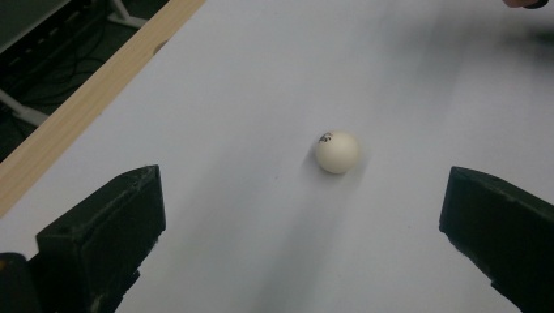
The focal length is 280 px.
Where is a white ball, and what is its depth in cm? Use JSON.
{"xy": [337, 149], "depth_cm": 24.5}
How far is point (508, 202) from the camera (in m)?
0.067
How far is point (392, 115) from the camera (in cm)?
29.9
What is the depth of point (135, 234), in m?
0.069
